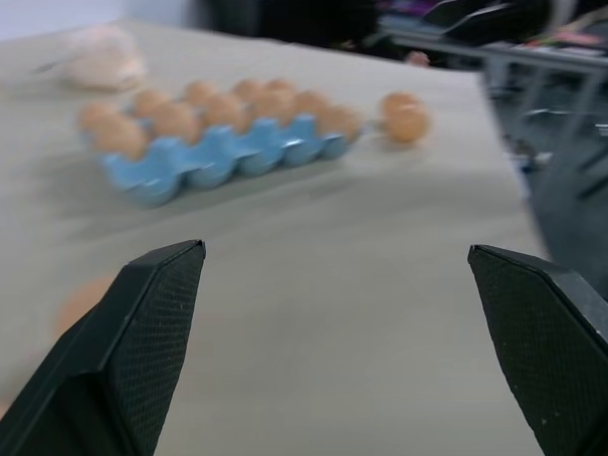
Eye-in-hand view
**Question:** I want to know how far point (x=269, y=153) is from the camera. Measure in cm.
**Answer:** ~33.5 cm

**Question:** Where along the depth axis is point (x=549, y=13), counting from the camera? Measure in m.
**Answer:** ~0.333 m

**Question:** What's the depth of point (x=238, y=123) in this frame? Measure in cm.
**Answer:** ~33.7 cm

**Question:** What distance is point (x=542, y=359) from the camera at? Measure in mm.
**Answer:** ~71 mm

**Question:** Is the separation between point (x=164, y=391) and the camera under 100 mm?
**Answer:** Yes

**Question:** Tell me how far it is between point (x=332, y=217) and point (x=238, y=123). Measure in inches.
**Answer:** ~4.5 in

